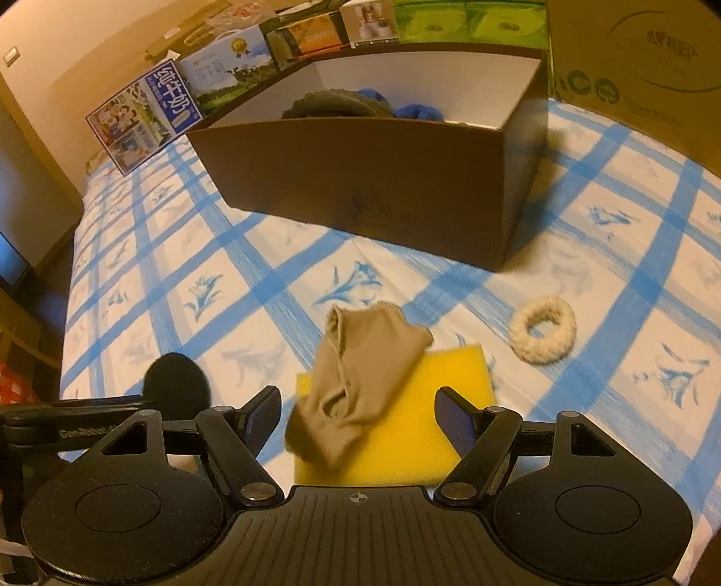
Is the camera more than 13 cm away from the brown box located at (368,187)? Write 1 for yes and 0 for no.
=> 1
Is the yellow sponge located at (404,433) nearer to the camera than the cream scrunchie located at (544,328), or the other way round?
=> The yellow sponge
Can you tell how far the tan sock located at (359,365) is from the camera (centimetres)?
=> 17.2 cm
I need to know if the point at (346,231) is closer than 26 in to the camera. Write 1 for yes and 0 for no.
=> 1
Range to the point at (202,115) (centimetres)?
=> 79.2 cm
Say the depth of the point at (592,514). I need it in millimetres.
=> 41 mm
